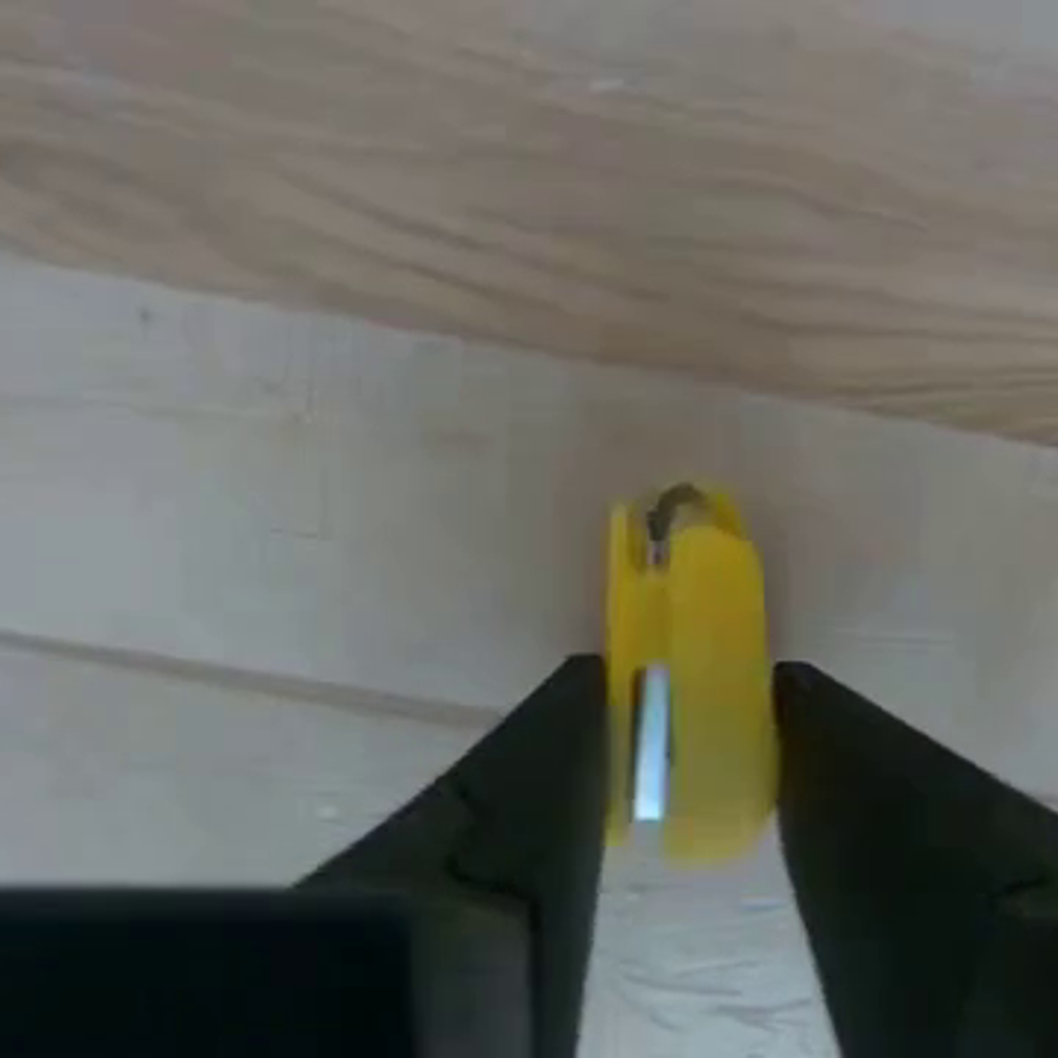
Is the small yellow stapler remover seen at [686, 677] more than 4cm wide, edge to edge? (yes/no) no
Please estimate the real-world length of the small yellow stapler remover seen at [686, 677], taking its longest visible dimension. 4.0cm
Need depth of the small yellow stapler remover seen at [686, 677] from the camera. 9.7cm
